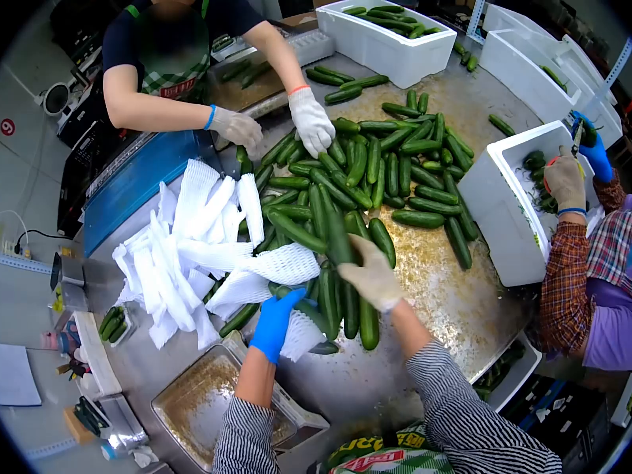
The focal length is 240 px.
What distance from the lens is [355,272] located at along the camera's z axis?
0.38 metres

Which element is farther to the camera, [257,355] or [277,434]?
[277,434]

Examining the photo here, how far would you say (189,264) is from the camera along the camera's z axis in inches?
19.16

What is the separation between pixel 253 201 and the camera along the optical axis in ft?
1.72

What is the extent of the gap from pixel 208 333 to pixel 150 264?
23.1cm

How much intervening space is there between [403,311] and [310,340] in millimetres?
151

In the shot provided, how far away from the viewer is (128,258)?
53.8 centimetres

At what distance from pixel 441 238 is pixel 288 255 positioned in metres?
0.36

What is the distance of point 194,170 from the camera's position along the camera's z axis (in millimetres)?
467

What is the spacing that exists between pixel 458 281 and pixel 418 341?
240mm

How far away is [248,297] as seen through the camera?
1.666ft

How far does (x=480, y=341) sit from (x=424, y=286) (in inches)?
8.48

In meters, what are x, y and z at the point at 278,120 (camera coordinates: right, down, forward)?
(-0.116, -0.358, 0.674)

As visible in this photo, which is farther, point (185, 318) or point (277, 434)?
point (185, 318)

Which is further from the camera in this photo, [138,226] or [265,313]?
[138,226]

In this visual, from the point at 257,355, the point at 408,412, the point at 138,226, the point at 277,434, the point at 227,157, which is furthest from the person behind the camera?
the point at 227,157

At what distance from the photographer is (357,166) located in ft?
1.65

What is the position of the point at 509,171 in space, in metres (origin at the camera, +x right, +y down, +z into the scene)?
(0.366, -0.126, 0.339)

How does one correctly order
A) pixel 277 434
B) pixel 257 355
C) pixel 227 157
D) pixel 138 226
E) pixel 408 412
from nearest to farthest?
pixel 257 355 → pixel 277 434 → pixel 408 412 → pixel 138 226 → pixel 227 157

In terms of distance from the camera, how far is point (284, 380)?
0.49 metres

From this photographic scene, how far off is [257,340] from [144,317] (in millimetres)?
563

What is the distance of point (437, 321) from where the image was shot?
1.554ft

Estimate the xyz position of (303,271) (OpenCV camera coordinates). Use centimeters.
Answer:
(-2.6, 7.2, 49.6)
